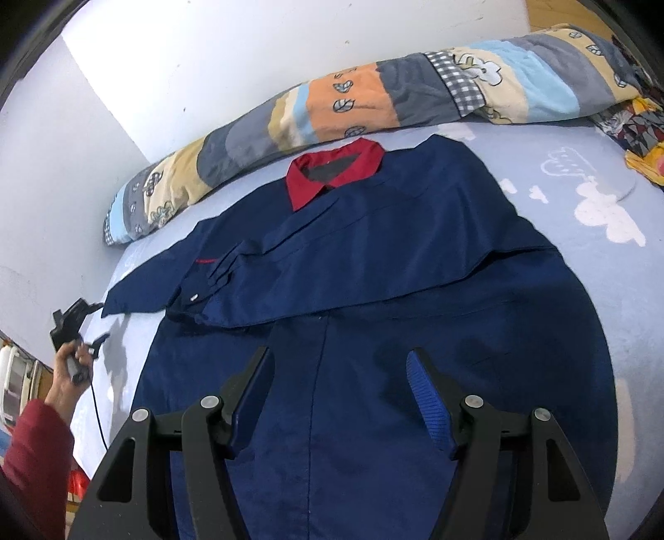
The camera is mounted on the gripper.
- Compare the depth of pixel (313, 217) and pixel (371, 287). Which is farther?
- Pixel (313, 217)
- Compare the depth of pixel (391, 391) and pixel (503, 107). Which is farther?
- Pixel (503, 107)
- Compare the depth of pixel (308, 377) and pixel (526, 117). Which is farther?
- Pixel (526, 117)
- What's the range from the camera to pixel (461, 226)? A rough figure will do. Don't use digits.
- Twenty-three centimetres
